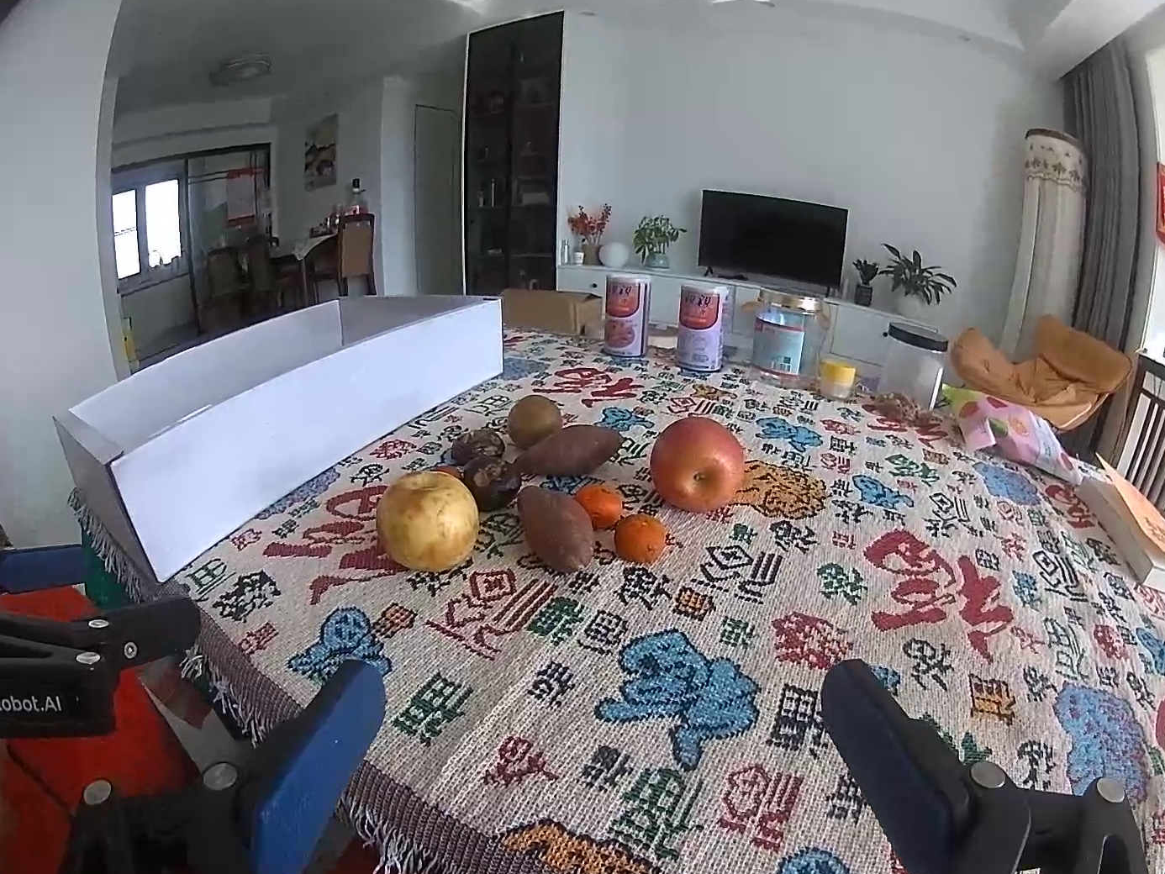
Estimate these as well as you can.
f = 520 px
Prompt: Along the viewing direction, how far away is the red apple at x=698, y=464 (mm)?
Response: About 341 mm.

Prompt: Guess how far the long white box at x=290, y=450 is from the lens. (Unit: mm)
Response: About 369 mm.

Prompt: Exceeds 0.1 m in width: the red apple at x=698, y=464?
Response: No.

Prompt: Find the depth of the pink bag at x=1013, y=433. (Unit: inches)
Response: About 18.8 in.

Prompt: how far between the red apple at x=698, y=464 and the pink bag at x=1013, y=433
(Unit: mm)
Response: About 463 mm.

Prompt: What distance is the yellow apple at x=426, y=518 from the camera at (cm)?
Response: About 27.9 cm.

